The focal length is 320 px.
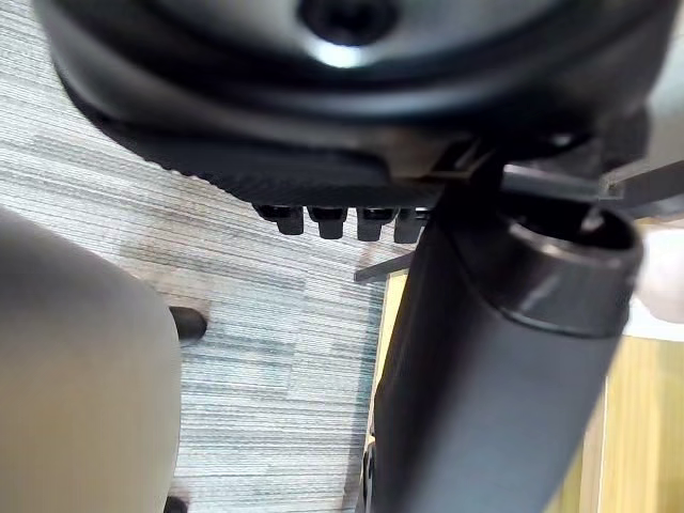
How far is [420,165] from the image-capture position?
49 millimetres

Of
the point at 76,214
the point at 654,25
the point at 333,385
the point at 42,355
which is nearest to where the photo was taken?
the point at 654,25

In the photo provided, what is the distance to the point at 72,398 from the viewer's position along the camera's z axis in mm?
148

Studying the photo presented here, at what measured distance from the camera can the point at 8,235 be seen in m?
0.145

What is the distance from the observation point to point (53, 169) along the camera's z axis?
1.507 feet

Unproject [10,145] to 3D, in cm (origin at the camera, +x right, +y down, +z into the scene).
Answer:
(-49.4, -18.2, 43.9)

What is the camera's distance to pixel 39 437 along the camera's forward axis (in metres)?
0.128

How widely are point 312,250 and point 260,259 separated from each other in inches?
3.86

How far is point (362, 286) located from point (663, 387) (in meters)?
0.461

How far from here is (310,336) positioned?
0.592 meters

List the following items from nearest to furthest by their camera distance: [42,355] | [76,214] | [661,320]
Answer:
1. [42,355]
2. [661,320]
3. [76,214]

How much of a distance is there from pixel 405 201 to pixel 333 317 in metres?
0.559

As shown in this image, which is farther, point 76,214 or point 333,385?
point 333,385

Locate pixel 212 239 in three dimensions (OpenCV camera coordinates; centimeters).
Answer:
(-24.3, -5.6, 53.7)

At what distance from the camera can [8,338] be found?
0.401 feet

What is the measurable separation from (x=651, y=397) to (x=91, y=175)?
710 millimetres

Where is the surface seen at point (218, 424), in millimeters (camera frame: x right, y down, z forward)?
(-226, 248, 521)

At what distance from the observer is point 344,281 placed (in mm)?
627

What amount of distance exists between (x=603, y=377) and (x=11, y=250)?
0.213 meters

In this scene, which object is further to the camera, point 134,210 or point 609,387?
point 134,210

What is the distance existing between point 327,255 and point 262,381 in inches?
9.99

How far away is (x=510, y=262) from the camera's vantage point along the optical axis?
1.50 inches
